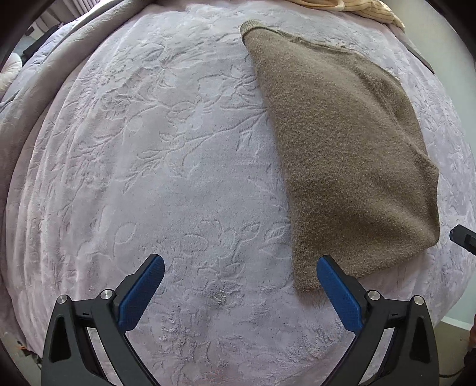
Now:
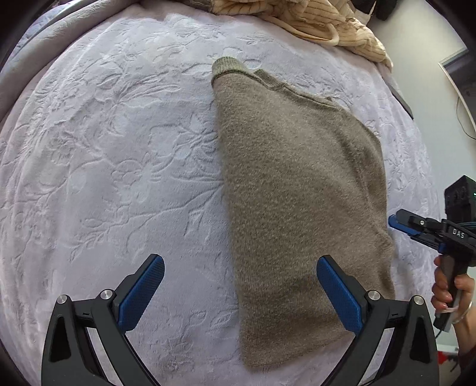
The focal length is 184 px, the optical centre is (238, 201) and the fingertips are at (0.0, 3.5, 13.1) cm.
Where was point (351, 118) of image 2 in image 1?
[365, 60]
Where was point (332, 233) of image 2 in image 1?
[368, 139]
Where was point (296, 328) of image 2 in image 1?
[349, 238]
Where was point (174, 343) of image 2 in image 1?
[224, 264]
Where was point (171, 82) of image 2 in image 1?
[208, 48]
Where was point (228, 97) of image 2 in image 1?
[257, 44]
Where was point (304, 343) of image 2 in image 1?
[359, 261]
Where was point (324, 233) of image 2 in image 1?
[360, 136]
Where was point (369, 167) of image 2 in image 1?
[390, 95]
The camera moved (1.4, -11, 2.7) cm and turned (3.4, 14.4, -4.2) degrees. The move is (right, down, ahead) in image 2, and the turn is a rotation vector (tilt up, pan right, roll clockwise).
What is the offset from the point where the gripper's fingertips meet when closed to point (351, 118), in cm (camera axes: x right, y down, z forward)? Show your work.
Same point in image 1: (365, 60)
Lens distortion: too large to triangulate
Depth ~ 23.3 cm
Right of the camera ~ 18.1 cm
Down from the camera ~ -13.3 cm
From the fingertips = (right, down, depth) - fingertips = (18.1, -13.3, 23.3) - (0.0, 3.5, 13.1) = (18.1, -16.8, 10.2) cm
Is that point where the fingertips would close? no
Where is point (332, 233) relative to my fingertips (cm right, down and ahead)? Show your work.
Same point in image 1: (368, 139)
Lens distortion: too large to triangulate
Depth ~ 17.7 cm
Right of the camera ~ 10.1 cm
Down from the camera ~ 3.5 cm
From the fingertips = (right, down, depth) - fingertips = (10.1, 3.5, 17.7) - (0.0, 3.5, 13.1) = (10.1, 0.0, 4.6) cm
Is that point where the fingertips would close? no
